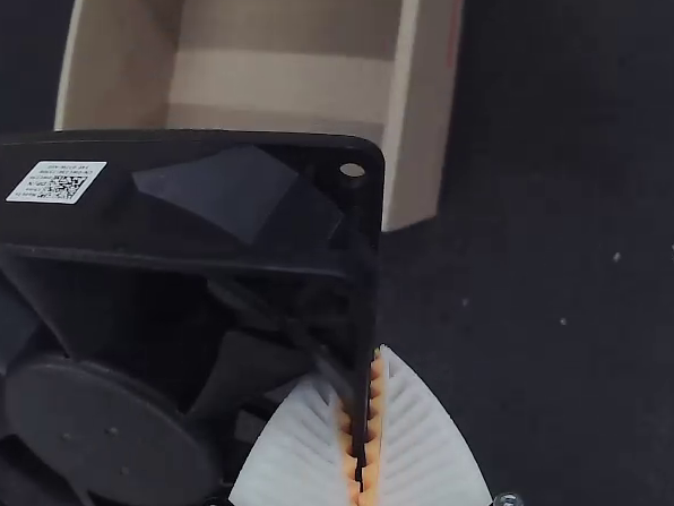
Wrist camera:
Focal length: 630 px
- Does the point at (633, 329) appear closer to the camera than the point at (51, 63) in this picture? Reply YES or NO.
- YES
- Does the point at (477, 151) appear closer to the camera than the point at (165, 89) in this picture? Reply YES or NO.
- YES
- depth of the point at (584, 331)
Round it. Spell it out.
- eleven inches
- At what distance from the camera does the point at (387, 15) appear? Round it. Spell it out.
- twelve inches
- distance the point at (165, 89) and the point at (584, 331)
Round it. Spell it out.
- eleven inches
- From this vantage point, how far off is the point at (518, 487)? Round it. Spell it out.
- twelve inches
